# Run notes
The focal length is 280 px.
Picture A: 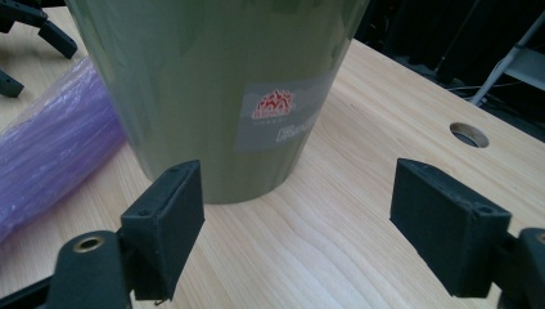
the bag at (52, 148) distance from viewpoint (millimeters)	214
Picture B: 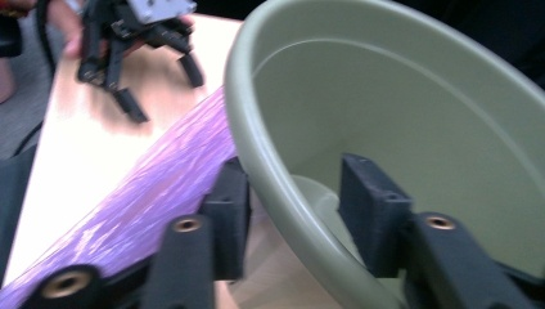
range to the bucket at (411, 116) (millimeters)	211
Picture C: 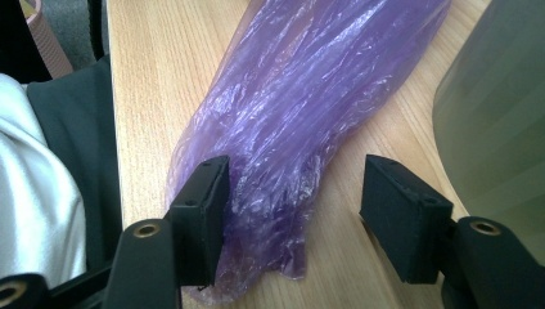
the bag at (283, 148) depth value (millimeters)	97
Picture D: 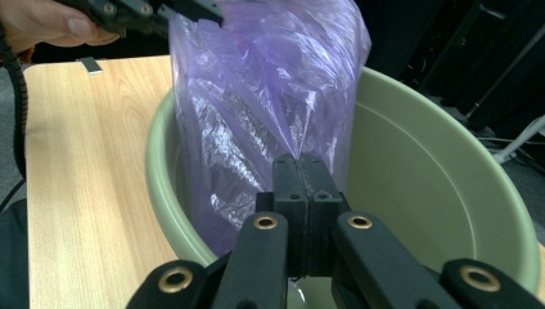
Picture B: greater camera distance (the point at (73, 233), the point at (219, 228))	point at (73, 233)
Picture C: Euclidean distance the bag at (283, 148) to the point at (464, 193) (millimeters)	78
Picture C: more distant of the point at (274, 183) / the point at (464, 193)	point at (464, 193)
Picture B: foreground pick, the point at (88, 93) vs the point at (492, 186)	point at (492, 186)
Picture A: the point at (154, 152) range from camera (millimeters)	193
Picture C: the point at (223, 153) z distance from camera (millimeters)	97
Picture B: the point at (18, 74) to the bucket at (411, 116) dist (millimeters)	1334
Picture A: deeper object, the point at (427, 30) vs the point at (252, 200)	point at (427, 30)
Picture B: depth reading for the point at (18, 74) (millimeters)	1015
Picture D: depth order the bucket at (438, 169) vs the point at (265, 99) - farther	bucket at (438, 169)
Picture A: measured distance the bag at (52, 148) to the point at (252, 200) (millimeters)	162
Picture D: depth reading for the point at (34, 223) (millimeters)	287
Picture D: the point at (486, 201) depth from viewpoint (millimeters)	176
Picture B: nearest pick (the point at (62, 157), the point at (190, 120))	point at (62, 157)
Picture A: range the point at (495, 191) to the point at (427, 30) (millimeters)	1987
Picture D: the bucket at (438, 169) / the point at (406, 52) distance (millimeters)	1510
